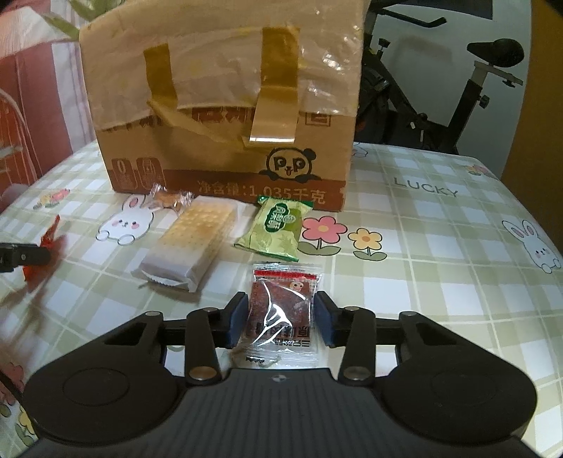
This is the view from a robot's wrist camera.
1. the depth at the surface at (x=127, y=135)?
231 millimeters
2. how far is it the surface at (x=127, y=135) to the surface at (x=375, y=331)
281 millimeters
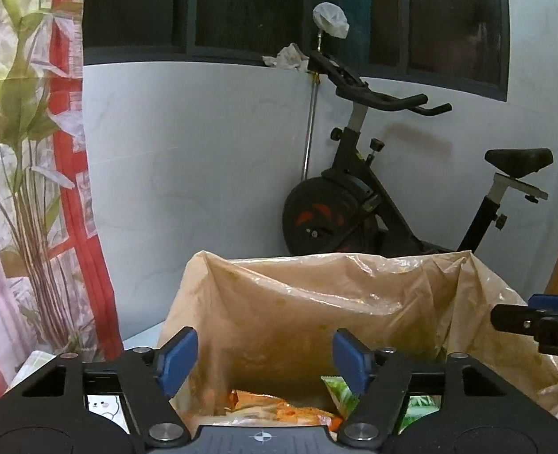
3. the depth at the surface at (x=44, y=251)?
476 millimeters
4. how far is it the surface at (x=256, y=232) to the surface at (x=44, y=251)
1056 millimeters
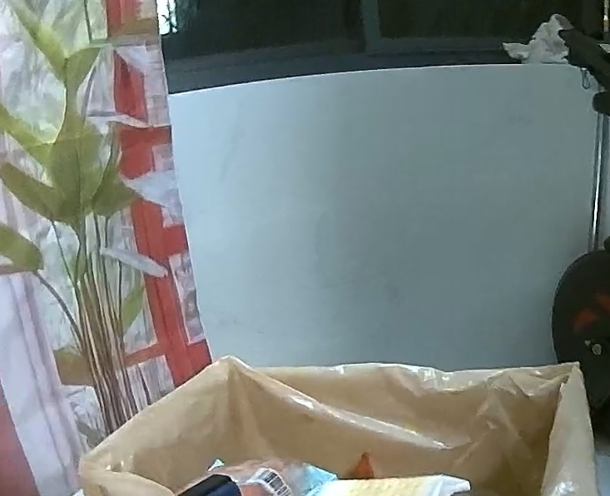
5. the depth at the surface at (x=74, y=446)?
762 millimeters
6. how far is it the surface at (x=302, y=151) to the surface at (x=320, y=101)
114 millimeters
